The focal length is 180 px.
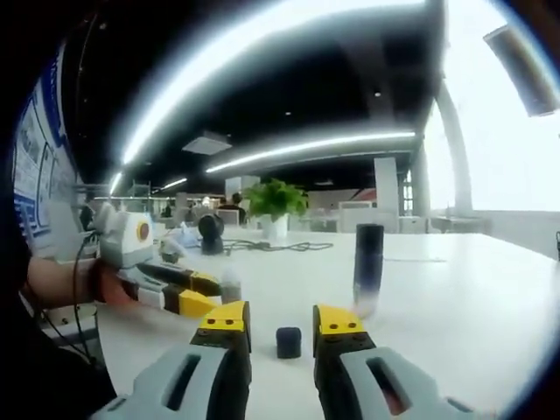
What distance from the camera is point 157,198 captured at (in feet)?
14.756

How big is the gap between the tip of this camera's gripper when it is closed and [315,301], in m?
0.170

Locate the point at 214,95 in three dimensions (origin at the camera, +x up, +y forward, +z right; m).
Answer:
(1.792, 2.182, -1.096)

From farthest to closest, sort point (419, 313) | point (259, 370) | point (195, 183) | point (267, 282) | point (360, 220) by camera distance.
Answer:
point (195, 183) > point (360, 220) > point (267, 282) > point (419, 313) > point (259, 370)

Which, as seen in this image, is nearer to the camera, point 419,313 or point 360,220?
point 419,313

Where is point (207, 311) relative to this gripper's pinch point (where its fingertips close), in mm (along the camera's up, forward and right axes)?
(-41, 27, -92)

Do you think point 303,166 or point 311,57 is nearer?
point 311,57

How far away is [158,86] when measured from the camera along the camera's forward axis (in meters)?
1.549

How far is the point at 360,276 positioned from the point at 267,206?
722 mm

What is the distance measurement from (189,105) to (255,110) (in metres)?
1.118

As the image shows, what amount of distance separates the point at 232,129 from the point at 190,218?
2.673m

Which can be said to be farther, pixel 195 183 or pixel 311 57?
pixel 195 183

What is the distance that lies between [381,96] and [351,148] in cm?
196.8

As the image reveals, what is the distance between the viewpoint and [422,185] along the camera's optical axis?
3506 millimetres

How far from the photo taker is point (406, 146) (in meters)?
3.730

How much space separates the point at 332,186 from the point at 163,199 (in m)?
4.927

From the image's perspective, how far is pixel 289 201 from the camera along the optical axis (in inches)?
35.97

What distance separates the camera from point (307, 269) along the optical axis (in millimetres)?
440

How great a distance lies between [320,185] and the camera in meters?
5.029

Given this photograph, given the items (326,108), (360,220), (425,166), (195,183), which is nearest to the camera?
(360,220)

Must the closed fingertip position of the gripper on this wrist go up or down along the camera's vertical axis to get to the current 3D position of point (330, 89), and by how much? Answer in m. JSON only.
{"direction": "up", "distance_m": 1.892}

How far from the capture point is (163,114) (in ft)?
7.157

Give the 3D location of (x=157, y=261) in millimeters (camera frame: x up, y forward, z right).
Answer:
(-63, 203, -181)

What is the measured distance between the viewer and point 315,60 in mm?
1635

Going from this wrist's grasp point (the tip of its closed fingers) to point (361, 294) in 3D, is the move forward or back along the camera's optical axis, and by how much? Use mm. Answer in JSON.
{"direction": "forward", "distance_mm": 77}

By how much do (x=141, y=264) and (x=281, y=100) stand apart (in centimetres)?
295.8

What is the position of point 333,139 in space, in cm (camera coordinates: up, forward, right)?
(160.3, 358.5, 95.9)
